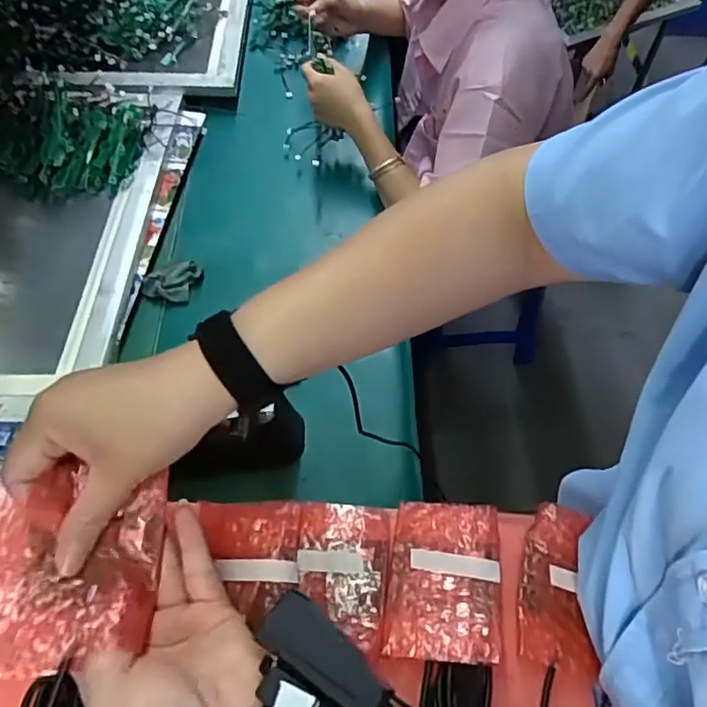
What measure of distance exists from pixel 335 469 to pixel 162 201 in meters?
0.432

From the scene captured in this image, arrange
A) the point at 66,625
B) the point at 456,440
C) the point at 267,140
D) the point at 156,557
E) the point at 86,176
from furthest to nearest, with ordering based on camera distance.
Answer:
the point at 456,440 > the point at 267,140 > the point at 86,176 > the point at 156,557 > the point at 66,625

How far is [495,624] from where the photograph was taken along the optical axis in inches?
14.33

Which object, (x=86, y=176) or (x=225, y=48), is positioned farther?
(x=225, y=48)

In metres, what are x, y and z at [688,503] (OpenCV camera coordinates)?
(0.132, 0.058, 0.218)

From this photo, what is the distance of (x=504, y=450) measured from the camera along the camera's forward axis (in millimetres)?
1294

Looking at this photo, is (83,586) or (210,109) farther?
(210,109)

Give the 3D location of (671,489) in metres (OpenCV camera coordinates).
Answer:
(0.132, 0.056, 0.230)

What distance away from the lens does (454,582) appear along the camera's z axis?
38.1 cm

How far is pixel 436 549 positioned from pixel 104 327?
18.72 inches

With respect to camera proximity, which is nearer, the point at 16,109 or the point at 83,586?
the point at 83,586

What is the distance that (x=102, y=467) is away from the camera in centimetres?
32.4

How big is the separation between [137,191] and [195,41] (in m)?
0.308

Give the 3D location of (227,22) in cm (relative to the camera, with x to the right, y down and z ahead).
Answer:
(-20.8, -55.5, 92.6)

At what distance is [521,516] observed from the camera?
526 mm

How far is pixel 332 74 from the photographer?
28.68 inches

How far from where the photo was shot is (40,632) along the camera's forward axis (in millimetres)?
313

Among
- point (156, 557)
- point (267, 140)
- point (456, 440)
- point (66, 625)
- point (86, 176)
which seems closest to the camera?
point (66, 625)

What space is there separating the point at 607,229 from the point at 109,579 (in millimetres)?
322

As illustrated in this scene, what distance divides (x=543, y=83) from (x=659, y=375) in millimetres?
578

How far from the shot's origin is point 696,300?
25.5cm

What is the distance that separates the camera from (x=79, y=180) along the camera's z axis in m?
0.780

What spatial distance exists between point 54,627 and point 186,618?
6.3 cm
